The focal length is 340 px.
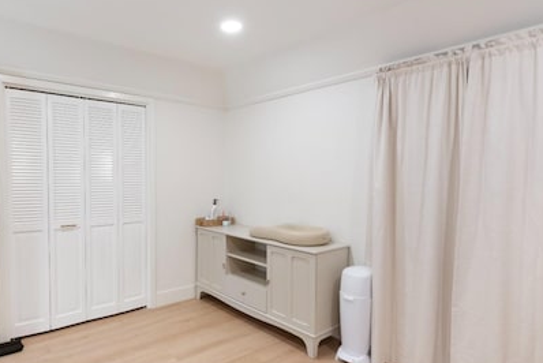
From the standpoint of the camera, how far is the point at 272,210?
143 inches

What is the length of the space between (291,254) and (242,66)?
6.92 feet

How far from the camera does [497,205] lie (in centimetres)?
222

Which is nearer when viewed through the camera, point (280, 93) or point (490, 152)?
point (490, 152)

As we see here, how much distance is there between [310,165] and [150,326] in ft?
6.95

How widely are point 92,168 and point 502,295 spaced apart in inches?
127

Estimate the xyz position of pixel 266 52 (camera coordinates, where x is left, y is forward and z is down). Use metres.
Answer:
(0.08, 3.38, -1.25)

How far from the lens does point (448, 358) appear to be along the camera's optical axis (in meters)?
2.45

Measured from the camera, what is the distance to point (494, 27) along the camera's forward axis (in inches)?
91.2

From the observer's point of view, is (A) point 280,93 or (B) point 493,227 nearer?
(B) point 493,227

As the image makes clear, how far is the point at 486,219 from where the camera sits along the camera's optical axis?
2256 millimetres

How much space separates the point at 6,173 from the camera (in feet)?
8.15

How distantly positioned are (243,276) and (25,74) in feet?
8.58

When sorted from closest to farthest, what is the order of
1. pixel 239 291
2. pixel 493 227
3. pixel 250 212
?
pixel 493 227
pixel 239 291
pixel 250 212

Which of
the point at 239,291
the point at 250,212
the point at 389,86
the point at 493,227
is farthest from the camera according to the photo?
the point at 250,212

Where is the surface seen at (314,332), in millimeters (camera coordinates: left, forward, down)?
(-302, 2678, 1163)

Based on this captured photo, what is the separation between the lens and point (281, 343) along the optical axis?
9.51 ft

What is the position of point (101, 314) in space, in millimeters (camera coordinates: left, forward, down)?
(1662, 3074, 1294)

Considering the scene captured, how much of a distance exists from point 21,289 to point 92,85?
1.90 metres

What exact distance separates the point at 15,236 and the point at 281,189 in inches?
96.9

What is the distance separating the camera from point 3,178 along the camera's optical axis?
8.10 ft

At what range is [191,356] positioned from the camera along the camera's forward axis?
2560 millimetres

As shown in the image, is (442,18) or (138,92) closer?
(442,18)
